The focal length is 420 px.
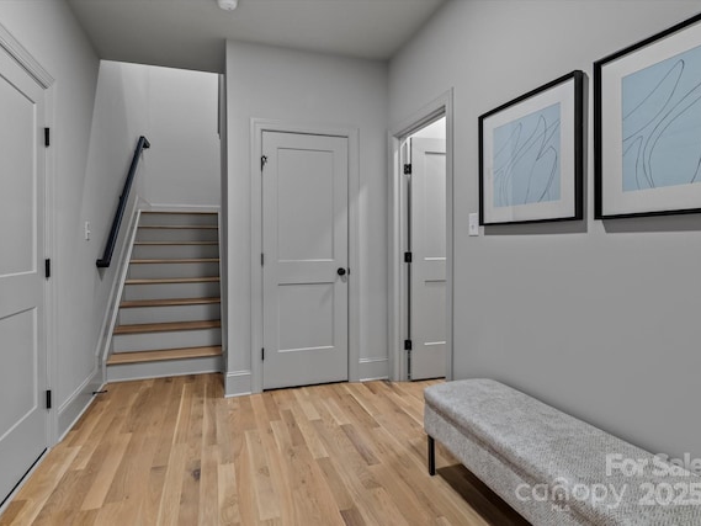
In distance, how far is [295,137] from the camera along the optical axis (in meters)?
3.24

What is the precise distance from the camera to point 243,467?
206cm

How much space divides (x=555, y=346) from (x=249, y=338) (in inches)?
83.7

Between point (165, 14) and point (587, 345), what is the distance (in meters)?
3.08

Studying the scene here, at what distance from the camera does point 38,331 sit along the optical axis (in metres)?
2.13

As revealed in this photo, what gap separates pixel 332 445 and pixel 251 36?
2.82 meters

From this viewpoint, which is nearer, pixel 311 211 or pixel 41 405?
pixel 41 405

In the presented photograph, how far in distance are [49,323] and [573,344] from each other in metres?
2.60

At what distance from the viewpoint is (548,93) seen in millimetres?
1836

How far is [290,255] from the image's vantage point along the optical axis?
3.24 metres

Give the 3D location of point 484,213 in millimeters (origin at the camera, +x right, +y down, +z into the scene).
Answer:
(722, -266, 2276)

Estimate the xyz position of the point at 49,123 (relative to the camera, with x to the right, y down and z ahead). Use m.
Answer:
(-1.65, -0.76, 2.25)

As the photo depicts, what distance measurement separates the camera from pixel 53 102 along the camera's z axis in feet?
7.53

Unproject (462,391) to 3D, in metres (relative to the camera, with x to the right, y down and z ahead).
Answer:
(0.52, 0.59, 1.96)

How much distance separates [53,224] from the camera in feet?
7.43

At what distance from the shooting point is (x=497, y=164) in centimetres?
219

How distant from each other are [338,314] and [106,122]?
270 cm

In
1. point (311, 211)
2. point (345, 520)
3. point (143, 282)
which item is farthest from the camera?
point (143, 282)

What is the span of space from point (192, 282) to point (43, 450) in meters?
2.11

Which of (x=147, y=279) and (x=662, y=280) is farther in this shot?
(x=147, y=279)

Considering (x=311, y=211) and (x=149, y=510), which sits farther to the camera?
(x=311, y=211)

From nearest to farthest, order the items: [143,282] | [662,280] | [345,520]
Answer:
[662,280], [345,520], [143,282]

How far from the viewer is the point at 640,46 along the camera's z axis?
4.78 feet
